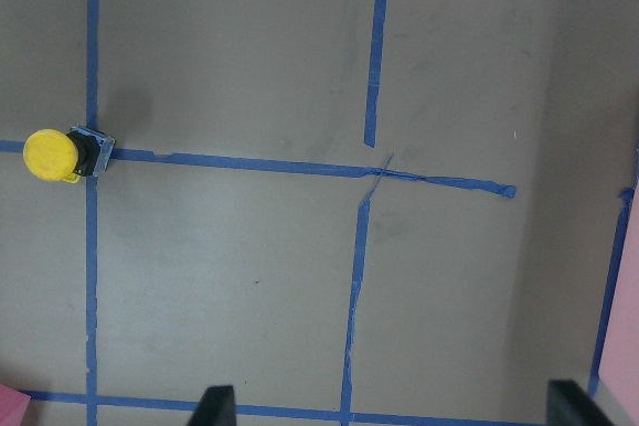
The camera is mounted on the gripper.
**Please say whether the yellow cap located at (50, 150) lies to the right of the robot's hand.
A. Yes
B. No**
B

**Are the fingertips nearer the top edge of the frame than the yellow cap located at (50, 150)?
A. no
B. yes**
A

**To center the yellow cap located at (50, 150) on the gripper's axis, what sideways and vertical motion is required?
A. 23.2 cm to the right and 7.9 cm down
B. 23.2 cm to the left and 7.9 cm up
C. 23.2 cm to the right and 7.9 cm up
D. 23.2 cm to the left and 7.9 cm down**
B

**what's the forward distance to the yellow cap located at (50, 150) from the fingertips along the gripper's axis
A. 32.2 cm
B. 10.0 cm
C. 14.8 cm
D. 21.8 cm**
D

